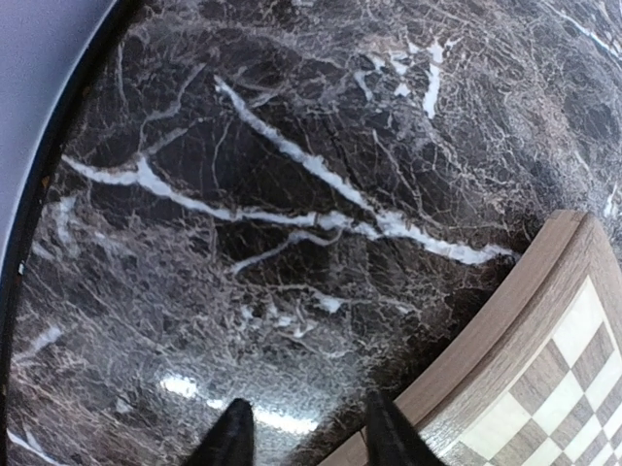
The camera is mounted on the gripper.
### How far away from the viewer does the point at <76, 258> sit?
approximately 0.117 metres

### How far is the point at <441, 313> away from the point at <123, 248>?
approximately 0.137 metres

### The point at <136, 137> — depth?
approximately 0.117 metres

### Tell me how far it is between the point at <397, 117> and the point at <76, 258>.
approximately 0.147 metres

